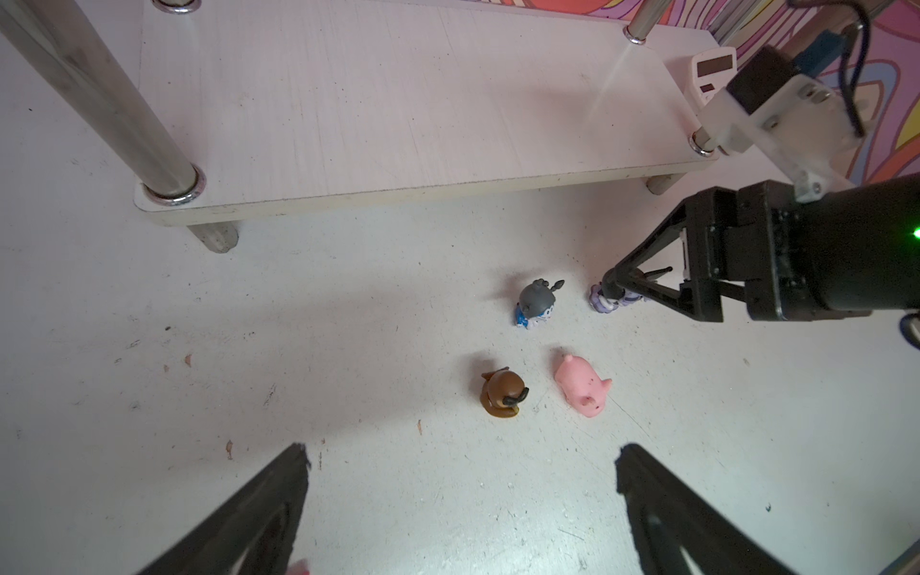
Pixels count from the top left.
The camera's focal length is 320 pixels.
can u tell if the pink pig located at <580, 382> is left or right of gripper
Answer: Right, as far as I can tell.
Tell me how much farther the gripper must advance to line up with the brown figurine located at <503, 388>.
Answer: Approximately 10.5cm.
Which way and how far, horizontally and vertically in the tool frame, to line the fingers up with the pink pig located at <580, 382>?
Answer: Move the gripper 9.4cm right and 9.4cm down.
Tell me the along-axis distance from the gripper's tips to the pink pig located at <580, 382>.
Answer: 13.2cm or so.
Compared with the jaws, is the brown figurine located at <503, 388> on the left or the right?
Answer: From what I can see, right.
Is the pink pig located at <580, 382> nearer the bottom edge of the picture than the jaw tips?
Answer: No.
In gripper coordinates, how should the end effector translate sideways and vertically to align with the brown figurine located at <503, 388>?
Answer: Move 2.9cm right and 7.3cm down.
